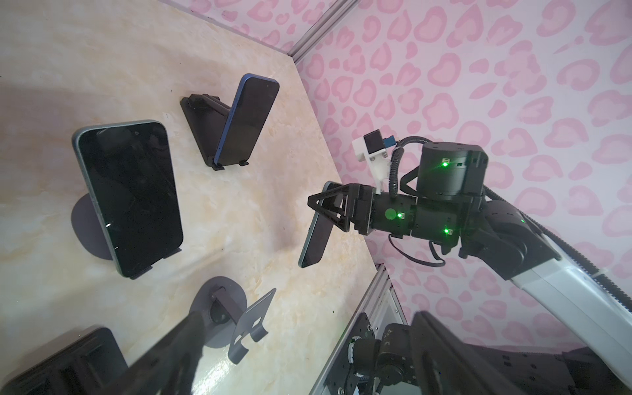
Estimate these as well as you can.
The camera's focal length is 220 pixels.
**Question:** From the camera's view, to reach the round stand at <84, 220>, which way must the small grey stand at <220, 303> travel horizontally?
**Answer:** Left.

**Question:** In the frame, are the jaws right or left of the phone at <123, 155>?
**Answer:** Right.

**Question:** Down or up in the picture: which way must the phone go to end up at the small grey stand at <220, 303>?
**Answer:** Down.

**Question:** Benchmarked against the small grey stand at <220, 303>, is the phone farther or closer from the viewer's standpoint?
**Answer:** Closer.

